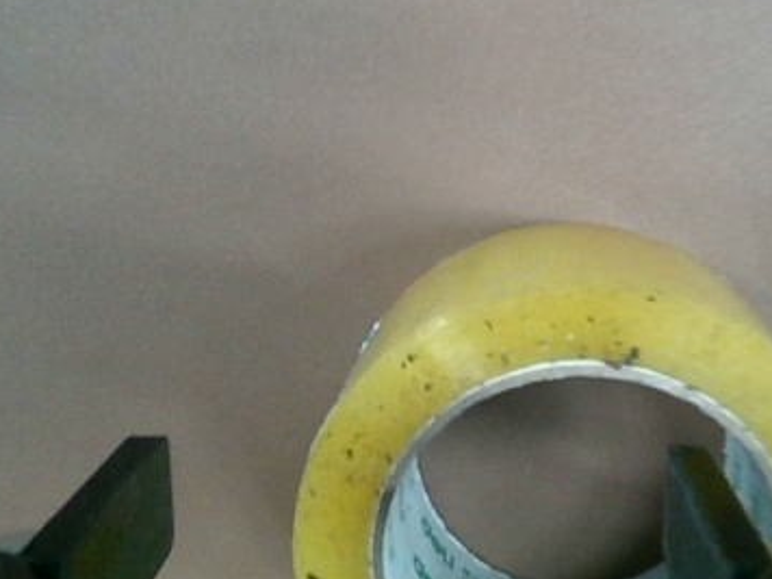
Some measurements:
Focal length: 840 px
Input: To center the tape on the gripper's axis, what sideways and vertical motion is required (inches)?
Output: Roughly 0.9 in to the right and 1.7 in up.
